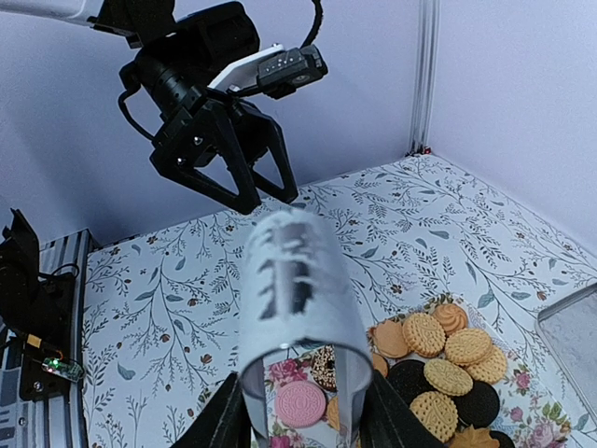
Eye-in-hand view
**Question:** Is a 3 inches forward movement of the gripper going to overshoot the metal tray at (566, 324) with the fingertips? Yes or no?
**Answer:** No

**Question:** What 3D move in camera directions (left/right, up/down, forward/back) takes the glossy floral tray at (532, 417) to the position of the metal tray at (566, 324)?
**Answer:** 4.2 inches to the right, 2.3 inches up, 2.9 inches forward

